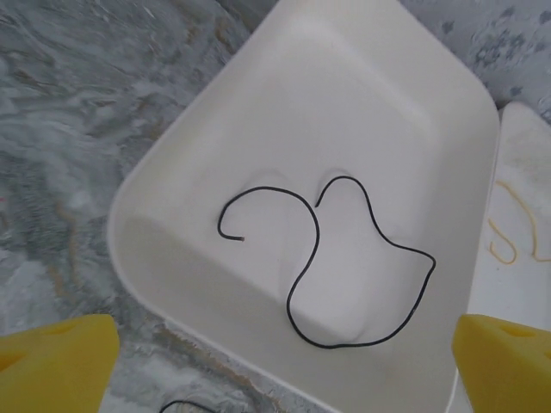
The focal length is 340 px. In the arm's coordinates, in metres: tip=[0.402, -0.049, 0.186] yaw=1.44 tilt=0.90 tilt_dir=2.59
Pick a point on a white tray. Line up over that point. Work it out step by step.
White tray: at (339, 86)
Where the gripper would land: (197, 332)
Gap right in the picture ≈ 0.150 m
Gap up in the picture ≈ 0.257 m
Picture right, in the arm's axes = (cos(yaw), sin(yaw)) = (cos(1.44), sin(1.44)) = (0.130, 0.991)
Picture up, in the arm's axes = (-sin(yaw), cos(yaw)) = (-0.991, 0.130)
Move = gap right × picture right + gap up × picture up = 0.150 × (0.130, 0.991) + 0.257 × (-0.991, 0.130) = (-0.235, 0.182) m
New position = tip + move = (0.402, -0.049) + (-0.235, 0.182) = (0.167, 0.133) m
Length of the move = √((-0.235)² + 0.182²) = 0.297 m
Lined up to begin with (within 0.02 m)? 0.297 ≥ 0.02, so no
